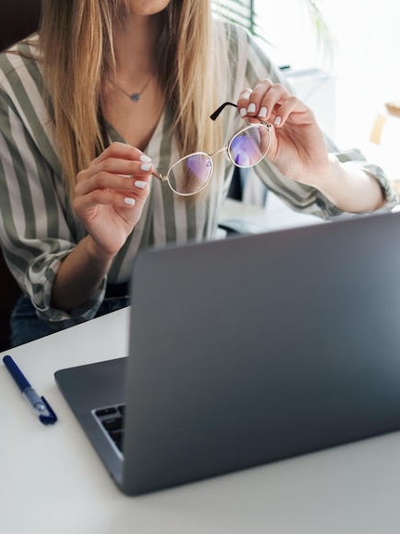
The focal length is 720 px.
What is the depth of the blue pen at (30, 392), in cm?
67.6
